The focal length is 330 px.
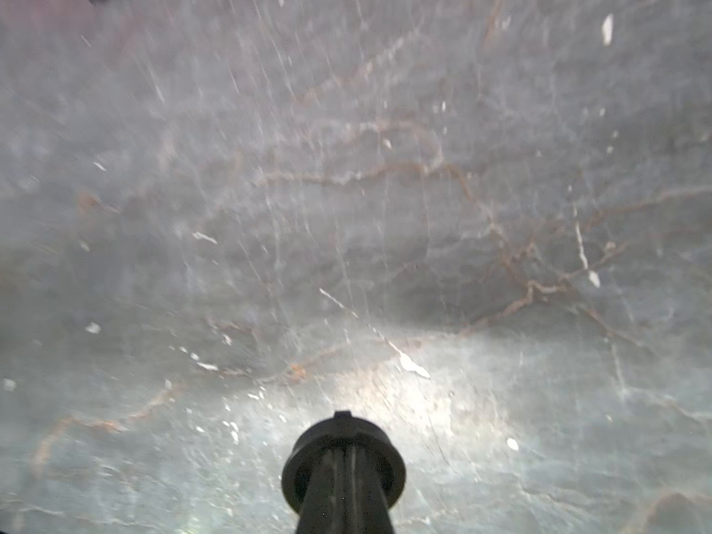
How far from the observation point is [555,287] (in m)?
0.143

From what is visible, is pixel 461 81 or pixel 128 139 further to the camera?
pixel 128 139

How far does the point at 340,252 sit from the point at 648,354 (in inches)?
5.36

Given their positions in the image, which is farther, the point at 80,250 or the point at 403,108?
the point at 80,250

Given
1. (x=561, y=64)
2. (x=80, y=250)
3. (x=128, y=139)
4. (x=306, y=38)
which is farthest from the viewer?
(x=80, y=250)

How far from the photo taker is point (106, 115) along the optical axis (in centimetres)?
20.1

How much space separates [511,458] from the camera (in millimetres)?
153

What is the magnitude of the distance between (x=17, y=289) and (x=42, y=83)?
144 mm

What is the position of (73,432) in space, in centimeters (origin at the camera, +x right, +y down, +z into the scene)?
(-21.7, 11.8, 23.7)

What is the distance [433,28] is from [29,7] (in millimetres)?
268

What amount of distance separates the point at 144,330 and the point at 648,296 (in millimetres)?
268

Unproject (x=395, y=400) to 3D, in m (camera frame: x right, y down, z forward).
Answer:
(0.020, 0.064, 0.166)

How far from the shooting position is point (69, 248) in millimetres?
220

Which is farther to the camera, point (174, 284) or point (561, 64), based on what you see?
point (174, 284)

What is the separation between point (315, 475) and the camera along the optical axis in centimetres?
7.7

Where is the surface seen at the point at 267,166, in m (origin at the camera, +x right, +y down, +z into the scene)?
(-0.048, -0.050, 0.174)

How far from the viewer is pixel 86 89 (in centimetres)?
20.3

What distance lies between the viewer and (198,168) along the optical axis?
0.610 feet

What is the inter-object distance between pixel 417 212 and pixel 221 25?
0.464ft

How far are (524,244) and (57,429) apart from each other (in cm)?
34.7

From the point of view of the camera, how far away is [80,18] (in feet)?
0.654

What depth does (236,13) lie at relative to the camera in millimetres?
171

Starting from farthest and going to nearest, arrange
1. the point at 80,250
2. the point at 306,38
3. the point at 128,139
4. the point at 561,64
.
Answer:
the point at 80,250
the point at 128,139
the point at 306,38
the point at 561,64
